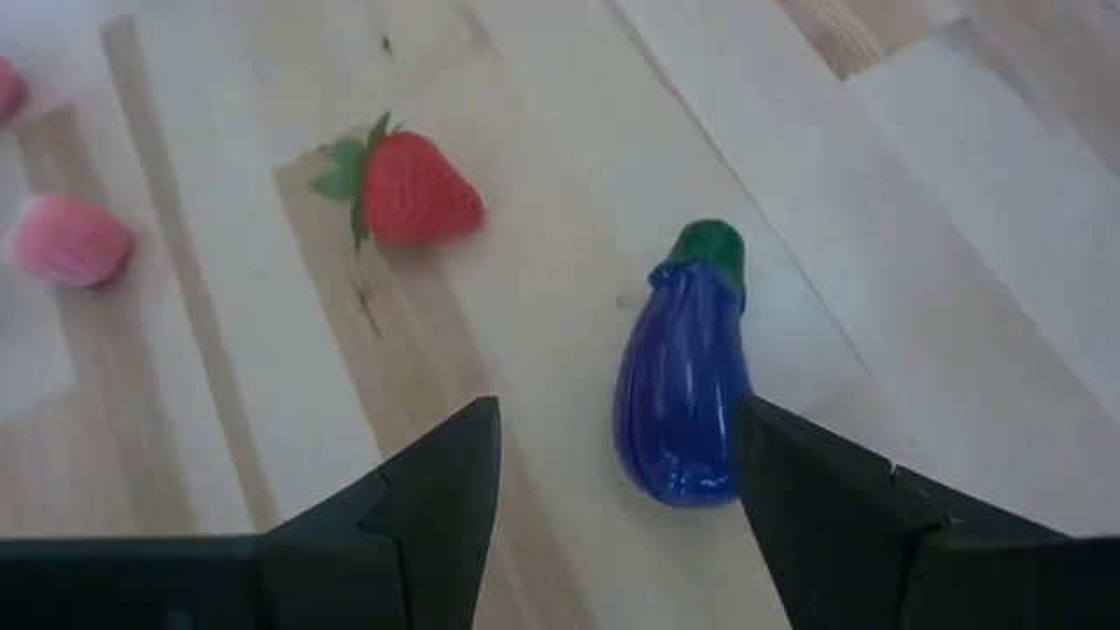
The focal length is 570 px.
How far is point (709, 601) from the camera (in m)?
0.15
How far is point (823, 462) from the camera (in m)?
0.07
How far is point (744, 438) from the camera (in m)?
0.10
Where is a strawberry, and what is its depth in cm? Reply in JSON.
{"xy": [410, 195], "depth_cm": 16.1}
